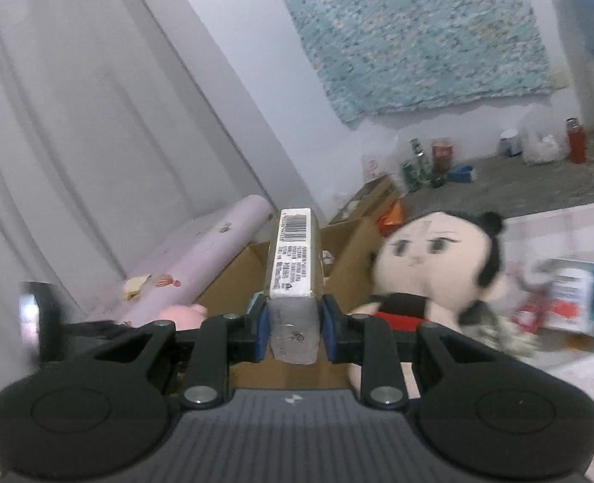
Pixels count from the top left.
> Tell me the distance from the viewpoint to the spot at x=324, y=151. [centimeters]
158.7
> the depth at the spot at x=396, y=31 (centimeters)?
127.7
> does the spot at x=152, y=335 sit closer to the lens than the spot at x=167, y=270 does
Yes
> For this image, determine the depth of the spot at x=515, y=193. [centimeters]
108.5
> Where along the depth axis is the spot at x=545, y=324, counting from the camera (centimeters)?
22.1
